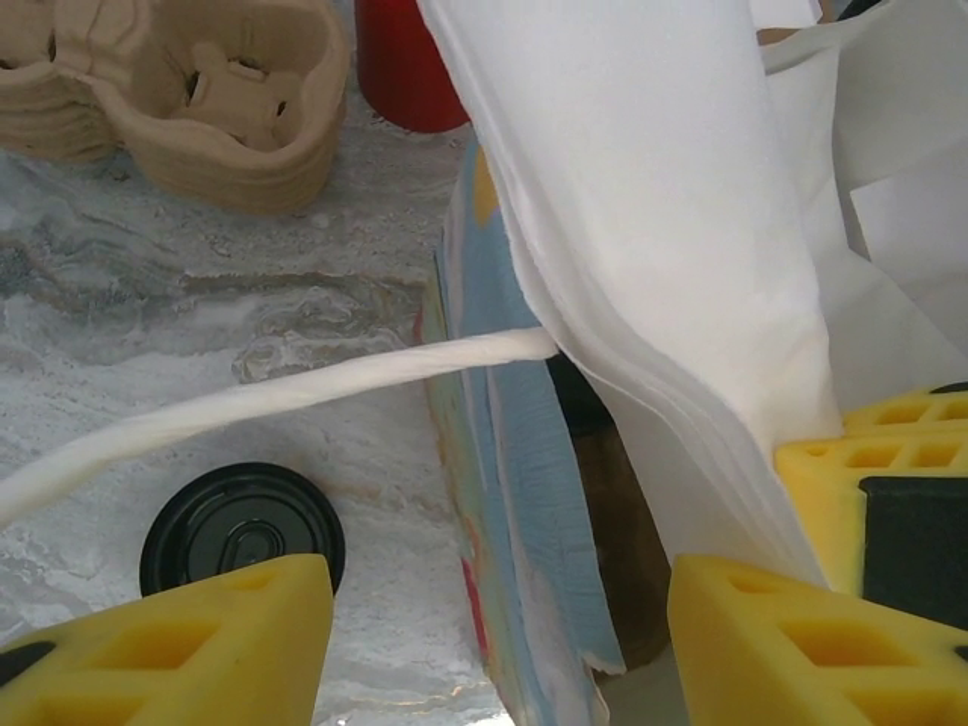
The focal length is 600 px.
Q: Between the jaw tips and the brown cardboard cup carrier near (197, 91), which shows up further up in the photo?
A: the brown cardboard cup carrier near (197, 91)
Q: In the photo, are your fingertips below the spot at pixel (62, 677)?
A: no
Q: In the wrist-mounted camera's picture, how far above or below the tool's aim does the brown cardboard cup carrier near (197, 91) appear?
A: up: 6.8cm
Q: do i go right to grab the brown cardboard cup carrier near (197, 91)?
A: no
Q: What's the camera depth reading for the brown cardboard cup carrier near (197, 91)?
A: 31.1cm
